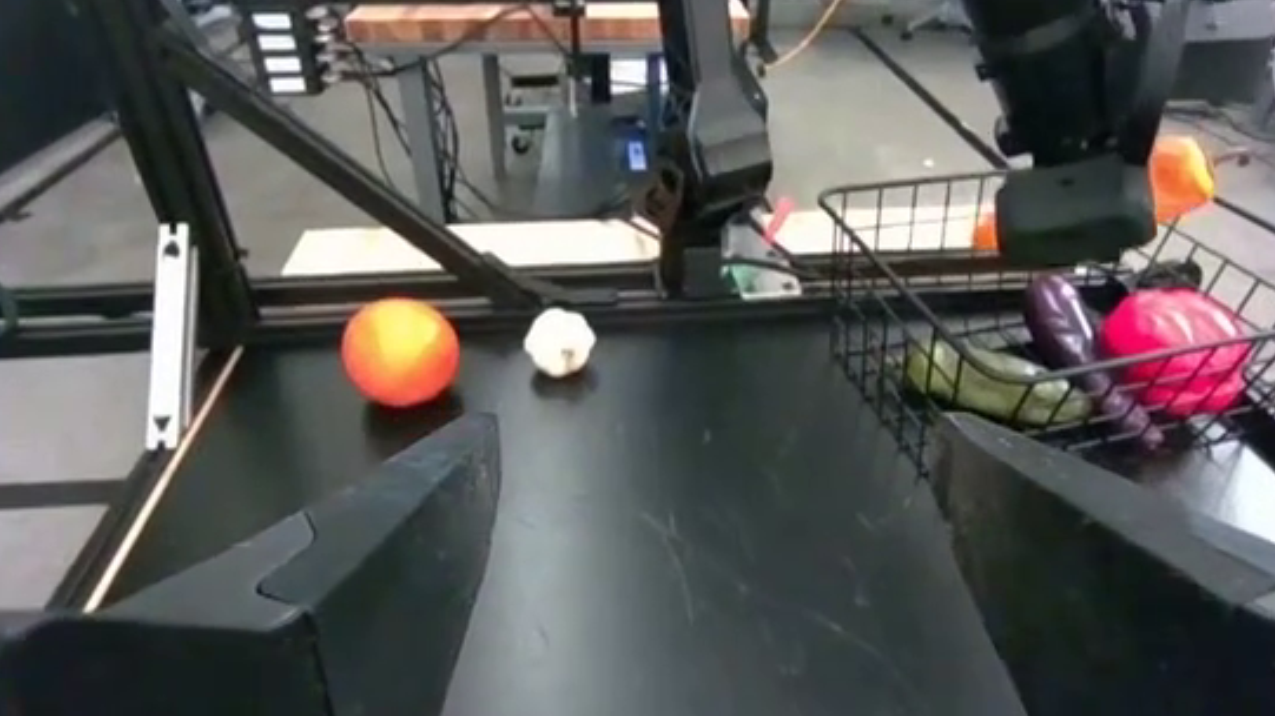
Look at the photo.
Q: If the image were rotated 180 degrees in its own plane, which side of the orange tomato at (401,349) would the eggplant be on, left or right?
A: Left
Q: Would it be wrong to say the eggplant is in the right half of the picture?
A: No
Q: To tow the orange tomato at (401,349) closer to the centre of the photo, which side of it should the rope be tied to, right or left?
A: Right
